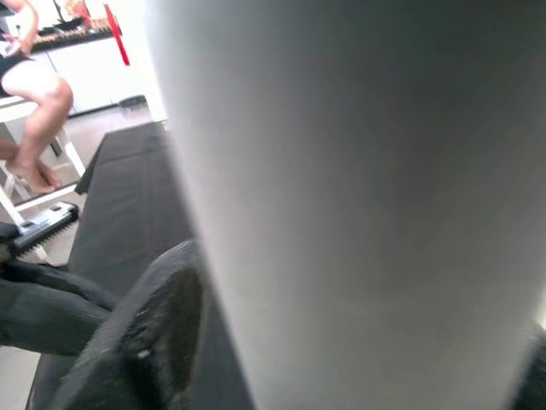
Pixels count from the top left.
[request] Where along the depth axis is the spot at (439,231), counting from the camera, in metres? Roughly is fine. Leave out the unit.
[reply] 0.05
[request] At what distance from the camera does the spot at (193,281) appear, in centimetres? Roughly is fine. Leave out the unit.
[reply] 7
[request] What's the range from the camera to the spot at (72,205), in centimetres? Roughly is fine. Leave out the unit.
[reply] 19
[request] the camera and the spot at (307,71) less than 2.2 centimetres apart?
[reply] Nope
